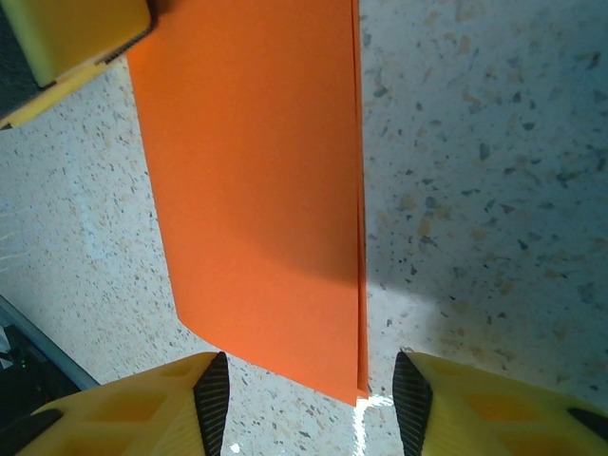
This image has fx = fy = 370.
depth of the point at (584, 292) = 7cm
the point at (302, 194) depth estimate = 11cm
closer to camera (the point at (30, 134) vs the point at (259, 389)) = the point at (259, 389)
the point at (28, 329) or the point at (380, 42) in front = the point at (380, 42)
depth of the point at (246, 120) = 11cm
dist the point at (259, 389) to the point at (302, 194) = 10cm
